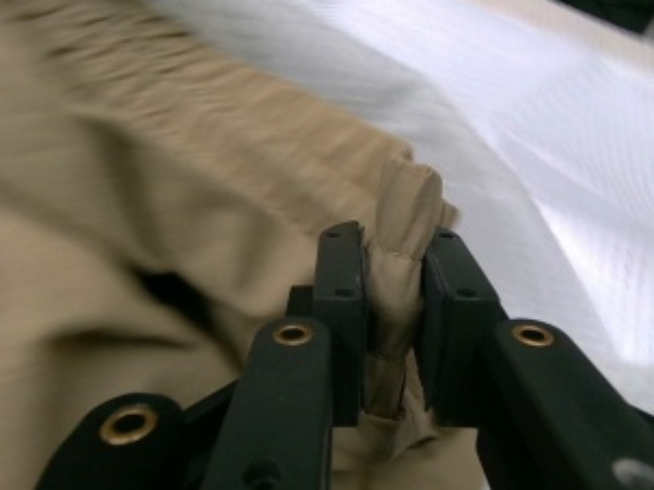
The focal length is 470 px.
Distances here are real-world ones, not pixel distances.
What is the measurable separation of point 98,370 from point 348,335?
12.8cm

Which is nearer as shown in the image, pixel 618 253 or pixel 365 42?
pixel 618 253

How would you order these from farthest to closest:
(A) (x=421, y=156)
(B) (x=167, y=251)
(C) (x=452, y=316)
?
(A) (x=421, y=156) > (B) (x=167, y=251) > (C) (x=452, y=316)

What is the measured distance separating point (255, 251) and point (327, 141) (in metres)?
0.051

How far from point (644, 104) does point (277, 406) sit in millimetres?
325

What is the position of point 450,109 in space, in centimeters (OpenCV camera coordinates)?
(7.5, -8.3, 28.2)

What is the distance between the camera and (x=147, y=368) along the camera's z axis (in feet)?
0.573

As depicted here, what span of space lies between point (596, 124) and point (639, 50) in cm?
9.3

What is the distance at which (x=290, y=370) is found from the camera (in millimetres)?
64

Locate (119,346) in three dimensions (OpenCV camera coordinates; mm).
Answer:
(-77, 38, 177)

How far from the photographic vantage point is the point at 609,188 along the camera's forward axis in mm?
247

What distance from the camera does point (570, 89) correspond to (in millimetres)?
294

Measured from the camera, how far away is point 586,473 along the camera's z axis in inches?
1.81

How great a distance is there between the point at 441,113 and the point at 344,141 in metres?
0.121

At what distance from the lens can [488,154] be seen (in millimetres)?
262

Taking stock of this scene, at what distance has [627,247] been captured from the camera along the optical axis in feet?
0.739

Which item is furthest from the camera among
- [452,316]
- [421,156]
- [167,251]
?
[421,156]

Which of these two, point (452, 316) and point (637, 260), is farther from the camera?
point (637, 260)

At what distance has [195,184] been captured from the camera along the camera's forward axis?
0.184 metres

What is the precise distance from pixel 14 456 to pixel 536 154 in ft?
0.882

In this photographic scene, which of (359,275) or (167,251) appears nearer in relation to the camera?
(359,275)

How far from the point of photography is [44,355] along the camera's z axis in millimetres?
165

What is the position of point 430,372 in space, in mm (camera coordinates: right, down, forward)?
(19, 23, 83)
